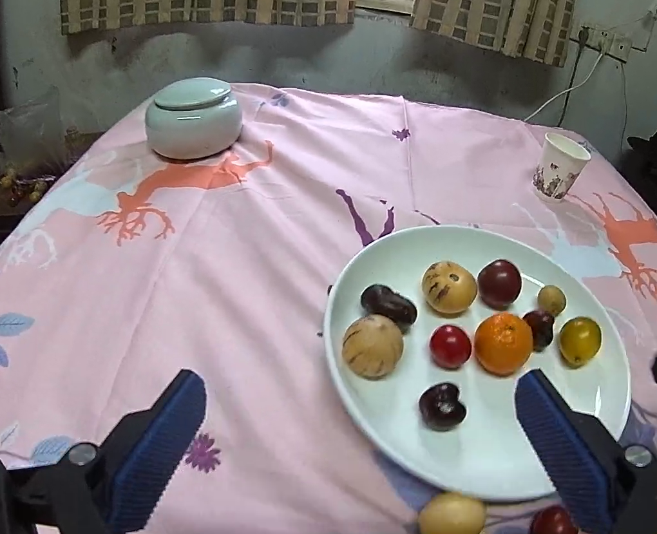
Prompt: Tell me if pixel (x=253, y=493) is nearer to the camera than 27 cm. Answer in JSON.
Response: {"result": true}

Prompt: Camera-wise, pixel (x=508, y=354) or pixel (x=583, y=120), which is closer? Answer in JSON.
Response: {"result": "pixel (x=508, y=354)"}

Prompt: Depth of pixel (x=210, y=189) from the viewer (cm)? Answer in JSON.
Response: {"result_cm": 44.3}

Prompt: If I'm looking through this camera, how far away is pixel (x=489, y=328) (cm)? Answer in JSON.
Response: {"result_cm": 27.3}

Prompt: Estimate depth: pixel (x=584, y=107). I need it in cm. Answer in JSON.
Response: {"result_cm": 104.7}

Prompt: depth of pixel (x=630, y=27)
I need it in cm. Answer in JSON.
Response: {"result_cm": 83.9}

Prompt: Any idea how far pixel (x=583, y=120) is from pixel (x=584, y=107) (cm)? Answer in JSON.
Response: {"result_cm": 4.8}

